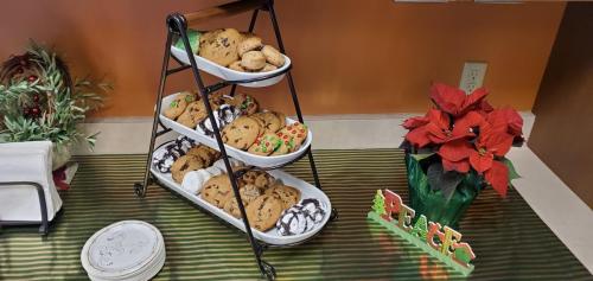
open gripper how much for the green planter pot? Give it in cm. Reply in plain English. Close to 12 centimetres.
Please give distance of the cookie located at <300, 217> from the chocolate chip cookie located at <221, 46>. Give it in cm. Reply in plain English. I get 33 centimetres.
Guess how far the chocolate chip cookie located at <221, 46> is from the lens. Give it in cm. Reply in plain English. About 108 centimetres.
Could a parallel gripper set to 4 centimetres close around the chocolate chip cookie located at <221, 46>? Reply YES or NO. NO
